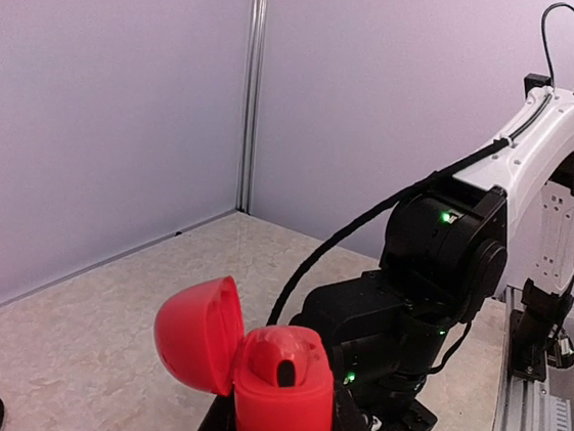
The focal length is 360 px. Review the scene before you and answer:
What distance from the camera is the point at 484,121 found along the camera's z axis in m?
0.658

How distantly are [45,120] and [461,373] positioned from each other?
77.4 centimetres

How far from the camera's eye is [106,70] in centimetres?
57.2

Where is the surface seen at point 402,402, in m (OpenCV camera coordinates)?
(0.096, 0.154, 0.261)

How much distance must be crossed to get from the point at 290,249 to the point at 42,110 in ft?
1.879

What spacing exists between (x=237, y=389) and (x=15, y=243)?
0.637 metres

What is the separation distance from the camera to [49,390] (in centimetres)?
34.3

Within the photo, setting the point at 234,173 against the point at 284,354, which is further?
the point at 234,173

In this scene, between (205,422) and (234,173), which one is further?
(234,173)

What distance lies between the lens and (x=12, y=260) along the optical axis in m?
0.503

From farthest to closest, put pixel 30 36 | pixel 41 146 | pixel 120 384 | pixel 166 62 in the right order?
pixel 166 62 → pixel 41 146 → pixel 30 36 → pixel 120 384

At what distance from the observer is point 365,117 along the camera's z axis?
0.799m

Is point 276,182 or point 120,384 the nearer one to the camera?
point 120,384

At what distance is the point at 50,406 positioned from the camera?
32.2 centimetres

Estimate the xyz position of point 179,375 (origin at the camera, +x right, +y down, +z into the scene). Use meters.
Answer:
(-0.022, 0.033, 0.067)

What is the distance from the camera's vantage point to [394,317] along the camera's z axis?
21.9cm

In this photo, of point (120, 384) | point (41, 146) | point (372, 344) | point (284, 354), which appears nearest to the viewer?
point (284, 354)

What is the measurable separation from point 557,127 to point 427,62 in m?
0.515

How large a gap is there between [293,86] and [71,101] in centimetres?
53.7

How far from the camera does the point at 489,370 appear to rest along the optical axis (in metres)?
0.464

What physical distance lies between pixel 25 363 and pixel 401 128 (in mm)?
823

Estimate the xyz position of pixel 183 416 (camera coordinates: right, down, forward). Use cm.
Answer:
(-11.7, 23.0, 35.9)

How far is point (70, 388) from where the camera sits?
1.170 ft
